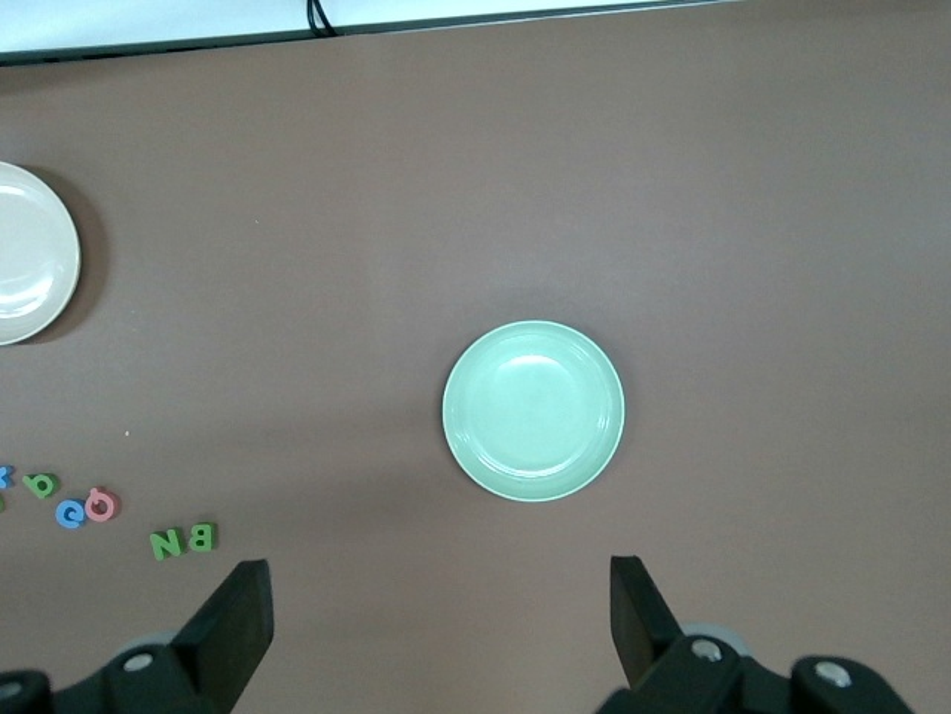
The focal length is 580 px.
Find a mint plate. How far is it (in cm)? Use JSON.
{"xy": [534, 411], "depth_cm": 64.4}
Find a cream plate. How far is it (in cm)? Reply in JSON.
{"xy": [30, 252], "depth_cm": 62.7}
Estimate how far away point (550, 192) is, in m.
0.640
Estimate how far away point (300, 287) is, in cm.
64.1
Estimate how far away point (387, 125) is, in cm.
63.6
